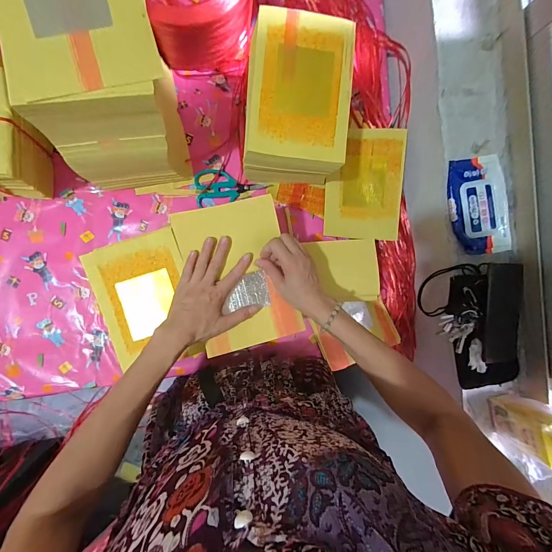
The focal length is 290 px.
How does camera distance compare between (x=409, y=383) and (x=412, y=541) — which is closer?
(x=412, y=541)

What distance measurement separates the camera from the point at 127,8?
13.86 inches

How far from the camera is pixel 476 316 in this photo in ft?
1.606

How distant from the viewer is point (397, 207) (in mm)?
621

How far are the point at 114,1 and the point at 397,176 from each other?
0.535m

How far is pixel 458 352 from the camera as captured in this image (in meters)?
0.511

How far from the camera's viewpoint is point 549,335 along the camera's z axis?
0.471 m

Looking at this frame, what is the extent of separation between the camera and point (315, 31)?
468mm

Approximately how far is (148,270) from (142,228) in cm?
11.6

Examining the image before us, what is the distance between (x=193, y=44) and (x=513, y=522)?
0.780 m

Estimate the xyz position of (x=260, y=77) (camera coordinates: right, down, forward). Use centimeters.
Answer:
(-2.5, -31.1, 46.2)

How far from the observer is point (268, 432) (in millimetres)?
279

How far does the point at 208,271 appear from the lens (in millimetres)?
460

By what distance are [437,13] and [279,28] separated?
30.7 centimetres

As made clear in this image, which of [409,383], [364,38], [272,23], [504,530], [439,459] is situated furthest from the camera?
[364,38]

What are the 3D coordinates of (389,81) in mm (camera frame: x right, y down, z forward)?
(255, -440, 665)

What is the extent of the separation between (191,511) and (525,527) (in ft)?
0.767

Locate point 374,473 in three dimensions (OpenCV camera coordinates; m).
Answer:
(0.075, 0.151, 0.225)

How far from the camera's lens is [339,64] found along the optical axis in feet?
1.542

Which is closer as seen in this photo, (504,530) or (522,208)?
(504,530)

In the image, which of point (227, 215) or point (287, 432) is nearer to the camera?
point (287, 432)

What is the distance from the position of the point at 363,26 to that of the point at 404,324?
0.642 meters

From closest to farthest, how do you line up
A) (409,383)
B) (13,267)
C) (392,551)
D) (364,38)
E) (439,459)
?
(392,551) < (439,459) < (409,383) < (13,267) < (364,38)
